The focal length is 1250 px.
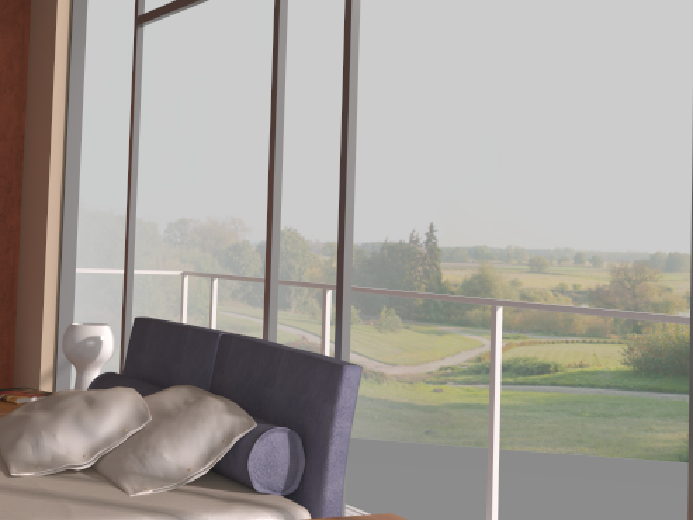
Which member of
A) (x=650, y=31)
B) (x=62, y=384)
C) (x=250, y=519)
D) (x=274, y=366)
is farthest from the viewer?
(x=650, y=31)

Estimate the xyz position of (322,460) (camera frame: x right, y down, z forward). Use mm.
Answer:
(-69, 553, 3517)

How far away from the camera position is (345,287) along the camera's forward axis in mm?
4433

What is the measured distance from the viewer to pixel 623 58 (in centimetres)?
2316

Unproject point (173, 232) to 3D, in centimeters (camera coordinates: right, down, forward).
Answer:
(-343, -54, 2458)

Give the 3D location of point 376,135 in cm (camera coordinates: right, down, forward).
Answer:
(56, -239, 2391)

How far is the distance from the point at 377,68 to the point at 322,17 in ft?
4.87

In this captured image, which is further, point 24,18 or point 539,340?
point 539,340

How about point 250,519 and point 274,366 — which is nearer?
point 250,519

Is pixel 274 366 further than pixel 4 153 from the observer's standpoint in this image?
No

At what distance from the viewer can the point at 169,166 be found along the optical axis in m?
24.6

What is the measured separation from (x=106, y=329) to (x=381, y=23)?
19436 mm

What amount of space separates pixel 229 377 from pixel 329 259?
20.0 m

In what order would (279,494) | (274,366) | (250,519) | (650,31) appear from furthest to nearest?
(650,31) → (274,366) → (279,494) → (250,519)

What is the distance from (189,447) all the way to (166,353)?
3.43 feet

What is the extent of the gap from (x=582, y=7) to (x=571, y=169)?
3011mm

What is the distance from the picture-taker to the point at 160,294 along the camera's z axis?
24623 mm

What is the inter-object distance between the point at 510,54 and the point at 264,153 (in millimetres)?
5061

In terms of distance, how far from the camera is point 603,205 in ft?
76.2

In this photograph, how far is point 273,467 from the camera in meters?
3.53

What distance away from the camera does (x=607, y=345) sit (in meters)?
23.2

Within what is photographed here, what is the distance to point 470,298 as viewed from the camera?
16.5ft

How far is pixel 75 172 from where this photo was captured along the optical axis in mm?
7180
